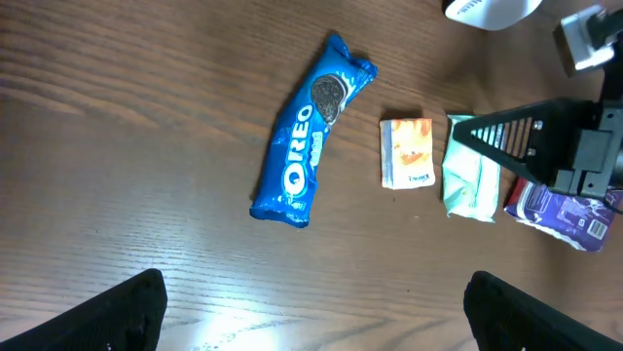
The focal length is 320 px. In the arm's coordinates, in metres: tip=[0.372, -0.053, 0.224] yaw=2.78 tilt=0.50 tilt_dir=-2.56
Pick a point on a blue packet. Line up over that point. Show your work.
Blue packet: at (343, 73)
Where the gripper would land: (240, 196)
Error right in the picture ≈ 0.092 m
Error up in the picture ≈ 0.121 m
Picture right, in the arm's axes = (cos(yaw), sin(yaw)) = (cos(2.78), sin(2.78)) = (-0.935, 0.354)
Picture up, in the arm's axes = (-sin(yaw), cos(yaw)) = (-0.354, -0.935)
Move = error right * picture right + error up * picture up = 0.092 * (-0.935, 0.354) + 0.121 * (-0.354, -0.935) = (-0.129, -0.081) m
New position = tip + move = (0.372, -0.053) + (-0.129, -0.081) = (0.243, -0.134) m
Length of the move = sqrt((-0.129)^2 + (-0.081)^2) = 0.152 m
Lined up before the move (within 0.02 m)? 0.152 >= 0.02, so no
